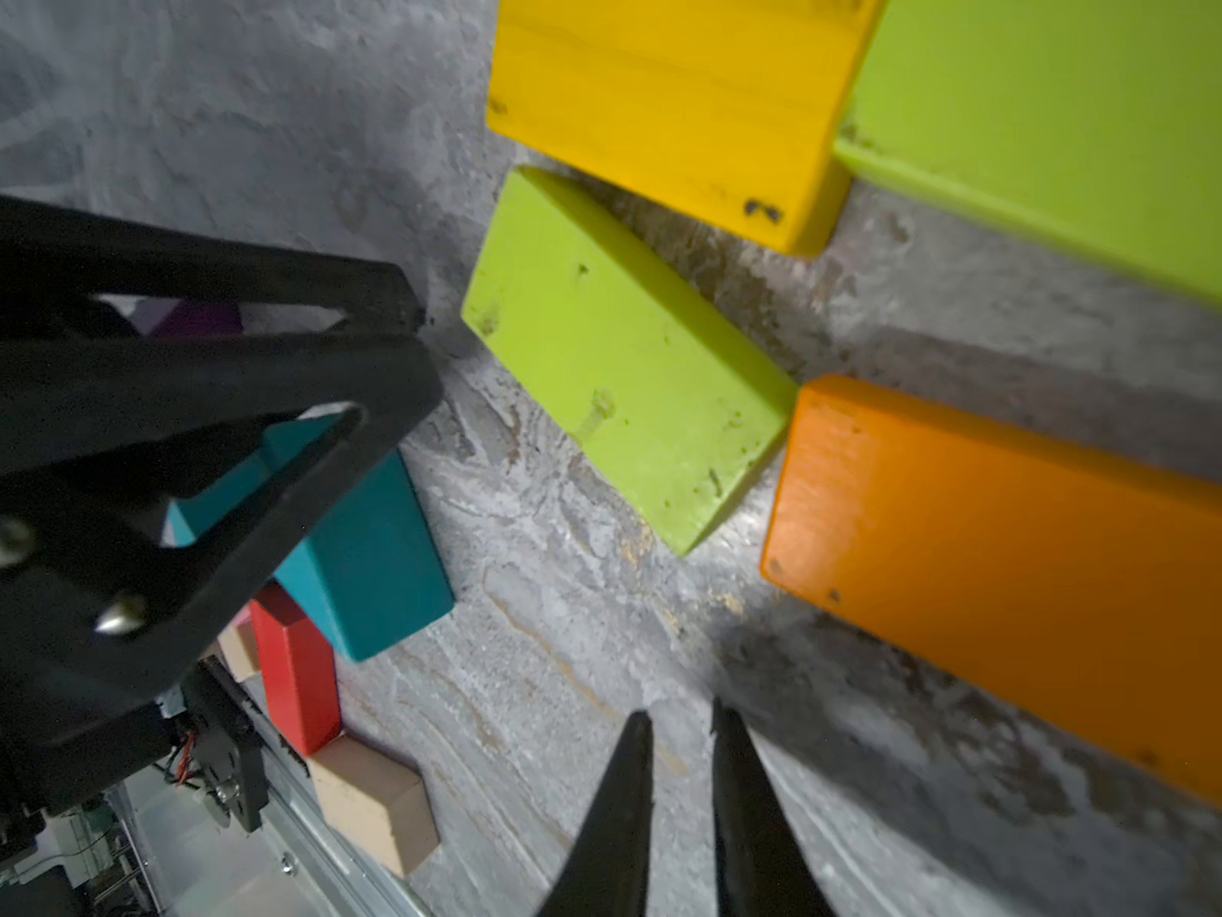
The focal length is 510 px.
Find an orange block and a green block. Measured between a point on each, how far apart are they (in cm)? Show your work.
Orange block: at (1089, 588), depth: about 5.7 cm
Green block: at (619, 357), depth: about 8.0 cm
Difference in the image plane: about 6.2 cm
Depth difference = 8.0 - 5.7 = 2.3 cm
Distance = sqrt(difference in the image plane^2 + depth difference^2) = sqrt(6.2^2 + 2.3^2) = 6.6 cm
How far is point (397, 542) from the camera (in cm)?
13.8
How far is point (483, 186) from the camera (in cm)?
10.7
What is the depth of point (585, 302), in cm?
8.2
